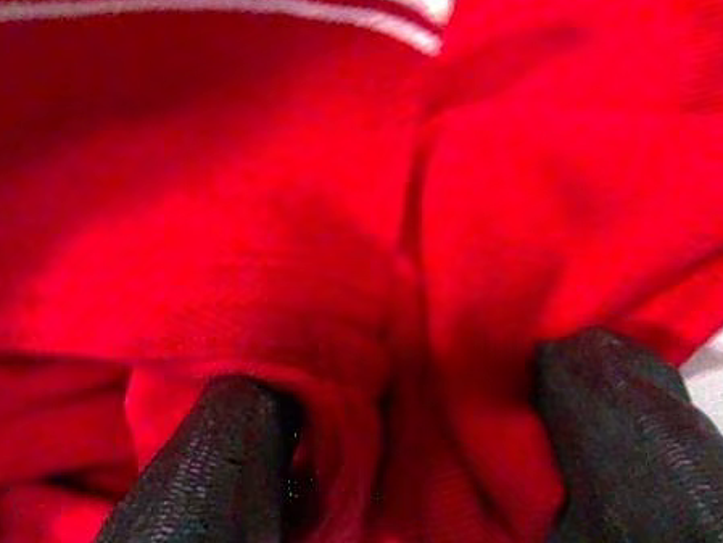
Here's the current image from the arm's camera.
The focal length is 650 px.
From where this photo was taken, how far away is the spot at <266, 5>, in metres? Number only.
0.086
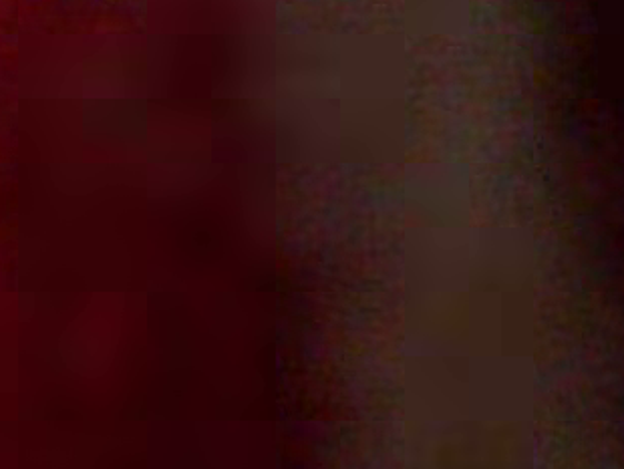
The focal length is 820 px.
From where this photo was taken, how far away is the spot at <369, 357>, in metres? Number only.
0.041
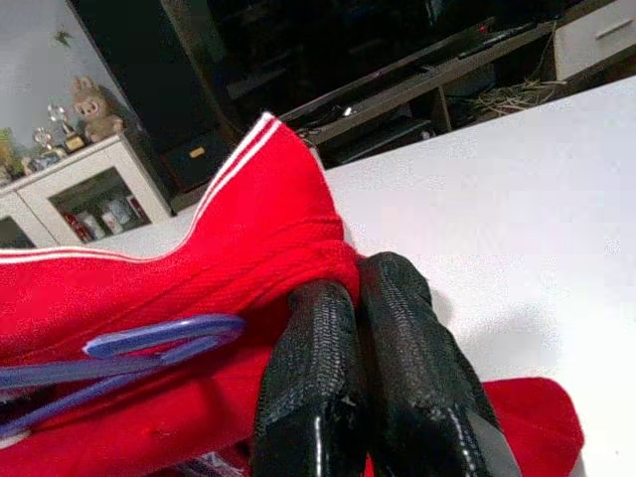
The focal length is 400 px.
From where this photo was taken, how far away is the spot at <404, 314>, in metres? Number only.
0.073
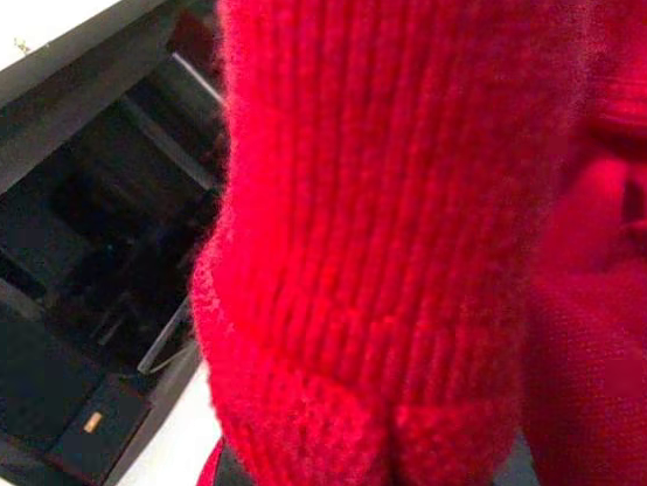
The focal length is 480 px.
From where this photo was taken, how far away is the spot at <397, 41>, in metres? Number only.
0.074
